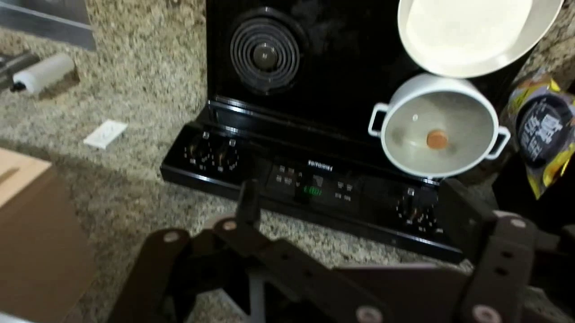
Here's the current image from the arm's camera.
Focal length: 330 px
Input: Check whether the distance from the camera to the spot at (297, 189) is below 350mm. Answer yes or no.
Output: No
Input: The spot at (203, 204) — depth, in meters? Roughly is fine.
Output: 0.77m
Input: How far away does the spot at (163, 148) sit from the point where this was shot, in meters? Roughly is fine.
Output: 0.87m
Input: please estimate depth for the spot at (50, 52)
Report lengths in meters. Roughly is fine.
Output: 1.05m
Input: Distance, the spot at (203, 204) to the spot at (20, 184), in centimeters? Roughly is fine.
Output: 39cm
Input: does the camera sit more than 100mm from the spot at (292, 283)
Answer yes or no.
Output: No
